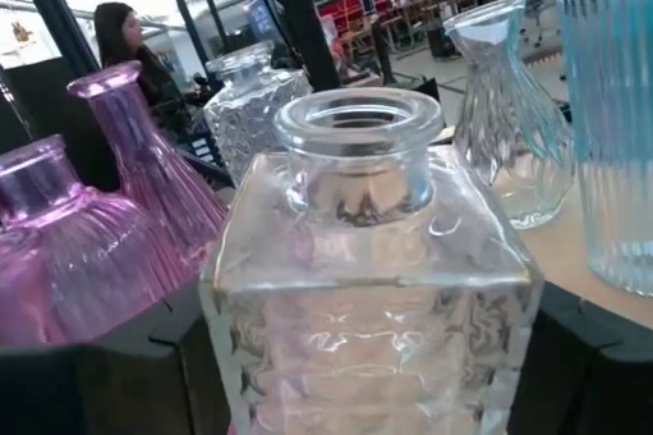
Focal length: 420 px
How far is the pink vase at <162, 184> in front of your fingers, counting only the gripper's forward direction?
10 centimeters
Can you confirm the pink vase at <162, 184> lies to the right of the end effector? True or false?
false
